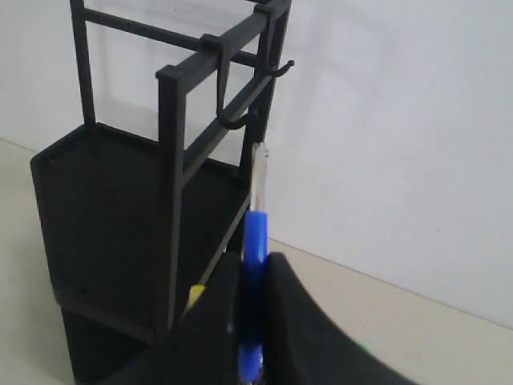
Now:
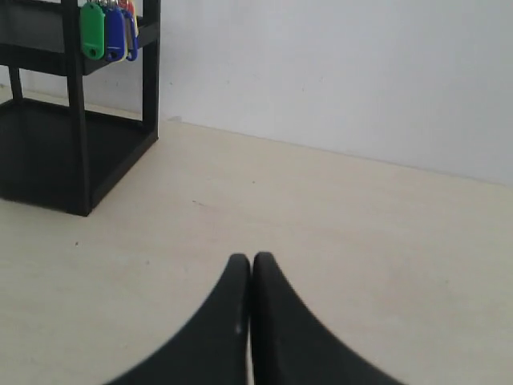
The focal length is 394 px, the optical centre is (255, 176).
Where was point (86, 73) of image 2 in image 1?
hidden
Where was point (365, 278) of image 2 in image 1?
out of view
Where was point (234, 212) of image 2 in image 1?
out of view
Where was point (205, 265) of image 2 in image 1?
out of view
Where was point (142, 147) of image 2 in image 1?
hidden
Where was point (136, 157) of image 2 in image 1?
hidden
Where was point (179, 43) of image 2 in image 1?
[273, 171]
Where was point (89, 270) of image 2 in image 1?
out of view
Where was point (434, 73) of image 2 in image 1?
out of view
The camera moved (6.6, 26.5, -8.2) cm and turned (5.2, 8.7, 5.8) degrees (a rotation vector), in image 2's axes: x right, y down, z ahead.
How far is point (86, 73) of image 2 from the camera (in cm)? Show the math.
Same point in image 1: hidden, so can't triangulate
Depth ≈ 38.3 cm
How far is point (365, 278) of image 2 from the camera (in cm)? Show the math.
Same point in image 1: out of view, so can't triangulate
Depth ≈ 42.5 cm
